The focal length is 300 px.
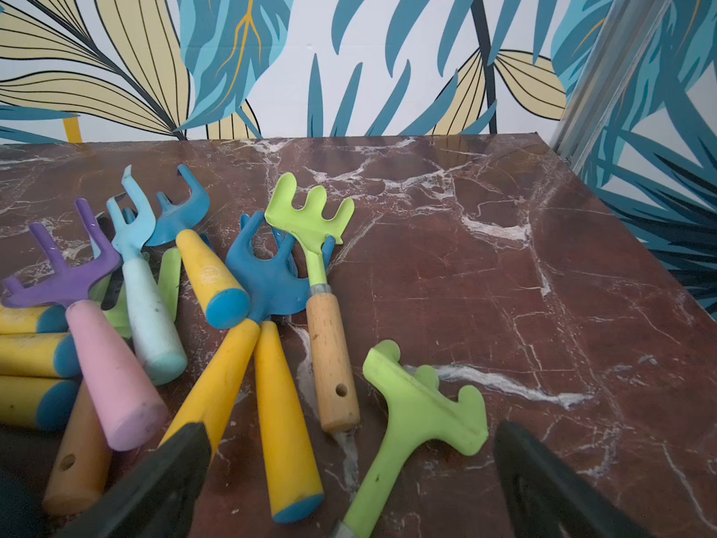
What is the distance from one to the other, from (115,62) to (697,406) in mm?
612

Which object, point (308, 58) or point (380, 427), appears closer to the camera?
point (380, 427)

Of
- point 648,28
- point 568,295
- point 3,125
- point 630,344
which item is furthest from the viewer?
point 3,125

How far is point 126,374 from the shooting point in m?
0.16

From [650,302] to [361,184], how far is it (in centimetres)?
27.4

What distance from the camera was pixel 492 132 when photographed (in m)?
0.43

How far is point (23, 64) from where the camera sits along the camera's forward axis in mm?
346

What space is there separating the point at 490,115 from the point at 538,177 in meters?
0.12

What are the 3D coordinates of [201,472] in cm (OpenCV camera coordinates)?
(-4.9, 5.9, 9.3)

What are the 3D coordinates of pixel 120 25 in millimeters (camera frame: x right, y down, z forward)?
(-269, -256, 328)

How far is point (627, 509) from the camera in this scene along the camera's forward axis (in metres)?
0.16

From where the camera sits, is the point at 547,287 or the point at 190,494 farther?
the point at 547,287

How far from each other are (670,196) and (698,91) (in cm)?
8.9

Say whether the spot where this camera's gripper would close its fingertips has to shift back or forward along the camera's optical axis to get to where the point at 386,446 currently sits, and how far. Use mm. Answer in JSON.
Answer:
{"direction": "forward", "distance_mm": 65}

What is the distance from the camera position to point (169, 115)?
394 mm

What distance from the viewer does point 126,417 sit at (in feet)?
0.47

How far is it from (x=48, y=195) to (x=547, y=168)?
0.58m

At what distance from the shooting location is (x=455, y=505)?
0.533 feet

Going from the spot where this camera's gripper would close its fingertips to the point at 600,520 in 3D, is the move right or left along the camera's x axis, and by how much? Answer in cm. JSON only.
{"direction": "right", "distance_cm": 5.0}

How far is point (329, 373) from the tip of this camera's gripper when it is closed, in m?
0.09

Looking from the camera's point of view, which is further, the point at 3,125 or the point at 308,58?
the point at 3,125

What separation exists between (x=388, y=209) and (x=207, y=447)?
26.0 cm

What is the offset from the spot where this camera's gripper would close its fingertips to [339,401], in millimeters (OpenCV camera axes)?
(-9, 21, 76)

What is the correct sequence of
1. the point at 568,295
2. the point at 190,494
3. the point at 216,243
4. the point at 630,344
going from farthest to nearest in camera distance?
the point at 216,243 > the point at 568,295 > the point at 630,344 > the point at 190,494

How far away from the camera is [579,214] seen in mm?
318

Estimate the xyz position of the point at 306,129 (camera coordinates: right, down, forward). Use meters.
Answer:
(-0.073, -0.181, 0.416)

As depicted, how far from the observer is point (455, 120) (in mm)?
418
